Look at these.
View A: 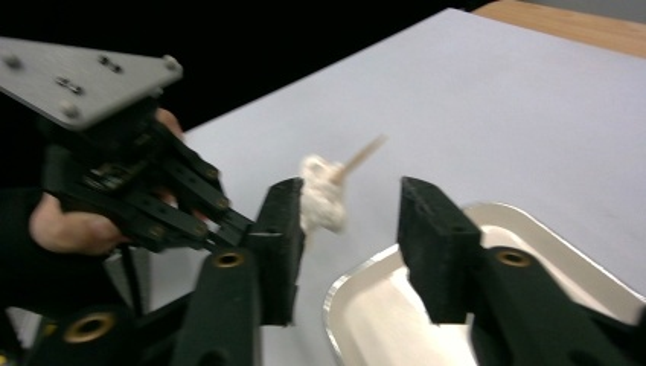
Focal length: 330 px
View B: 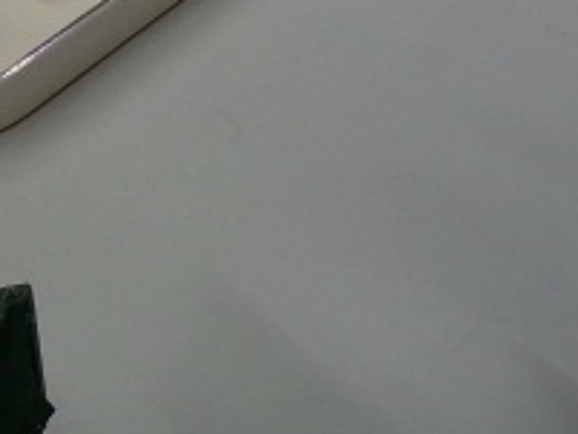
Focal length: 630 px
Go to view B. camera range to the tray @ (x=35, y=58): 164 mm.
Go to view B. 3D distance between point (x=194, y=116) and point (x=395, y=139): 54 mm.
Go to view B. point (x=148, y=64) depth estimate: 183 mm.
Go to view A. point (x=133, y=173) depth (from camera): 190 mm.
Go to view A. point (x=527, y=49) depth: 379 mm.
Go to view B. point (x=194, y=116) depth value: 168 mm.
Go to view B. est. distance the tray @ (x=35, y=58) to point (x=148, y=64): 32 mm.
